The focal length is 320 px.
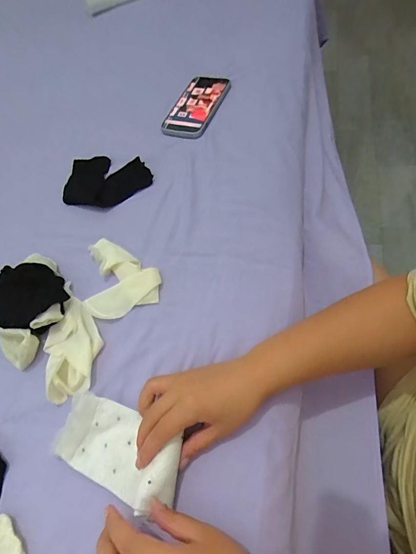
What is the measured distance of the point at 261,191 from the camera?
0.47m

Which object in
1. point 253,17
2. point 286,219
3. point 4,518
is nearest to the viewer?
point 4,518

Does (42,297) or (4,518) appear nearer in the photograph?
(4,518)

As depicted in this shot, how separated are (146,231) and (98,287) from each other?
0.10 m

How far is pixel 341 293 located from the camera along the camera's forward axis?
0.47 metres

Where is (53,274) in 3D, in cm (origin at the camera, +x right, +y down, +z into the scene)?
(-19.9, -0.3, 41.8)

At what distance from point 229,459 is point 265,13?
3.314ft

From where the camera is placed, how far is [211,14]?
94.7 cm

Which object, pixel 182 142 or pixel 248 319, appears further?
pixel 182 142

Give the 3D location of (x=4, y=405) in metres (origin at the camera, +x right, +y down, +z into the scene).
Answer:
(-0.241, 0.152, 0.385)

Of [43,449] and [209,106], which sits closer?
[43,449]

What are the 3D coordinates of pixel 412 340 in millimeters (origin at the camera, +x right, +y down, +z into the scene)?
(210, 65, 334)

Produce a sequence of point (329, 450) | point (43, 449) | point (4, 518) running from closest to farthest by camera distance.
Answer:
point (4, 518) < point (43, 449) < point (329, 450)

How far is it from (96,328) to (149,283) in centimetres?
8.5

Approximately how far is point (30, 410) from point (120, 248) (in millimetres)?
224

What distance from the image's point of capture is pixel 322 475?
0.39m

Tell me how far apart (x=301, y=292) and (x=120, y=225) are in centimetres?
27.0

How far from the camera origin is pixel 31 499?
326 millimetres

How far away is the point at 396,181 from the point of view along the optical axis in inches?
40.85

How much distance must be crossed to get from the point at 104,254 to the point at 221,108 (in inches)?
13.61

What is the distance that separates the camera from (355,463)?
396 millimetres

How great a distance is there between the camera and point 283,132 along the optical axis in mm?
530

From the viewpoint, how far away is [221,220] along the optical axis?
453mm
